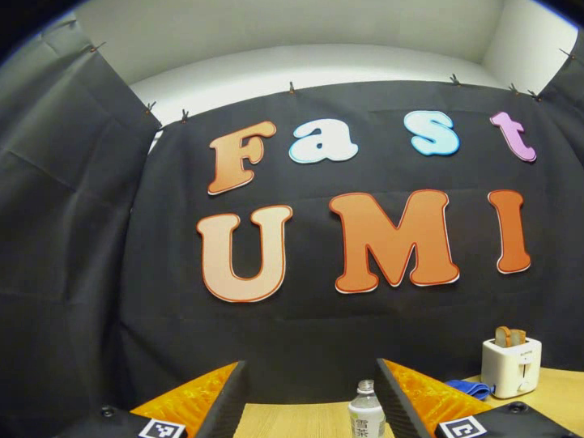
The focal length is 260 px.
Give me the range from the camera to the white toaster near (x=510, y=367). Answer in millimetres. ~313 millimetres
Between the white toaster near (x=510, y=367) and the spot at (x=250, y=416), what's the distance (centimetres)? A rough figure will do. ~64 centimetres
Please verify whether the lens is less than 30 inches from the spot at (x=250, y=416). yes
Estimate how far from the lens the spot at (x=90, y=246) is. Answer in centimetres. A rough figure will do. ~65 centimetres
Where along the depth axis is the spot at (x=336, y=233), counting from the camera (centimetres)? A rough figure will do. ~67 centimetres
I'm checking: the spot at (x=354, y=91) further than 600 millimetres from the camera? yes
